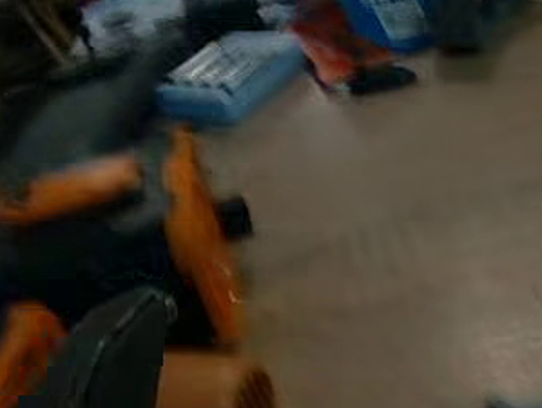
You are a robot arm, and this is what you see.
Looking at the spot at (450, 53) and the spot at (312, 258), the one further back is the spot at (450, 53).
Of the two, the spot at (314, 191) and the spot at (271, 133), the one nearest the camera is the spot at (314, 191).
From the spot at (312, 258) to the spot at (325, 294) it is one inch.
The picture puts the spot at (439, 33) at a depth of seventeen inches.
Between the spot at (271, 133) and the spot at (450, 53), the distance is five inches.
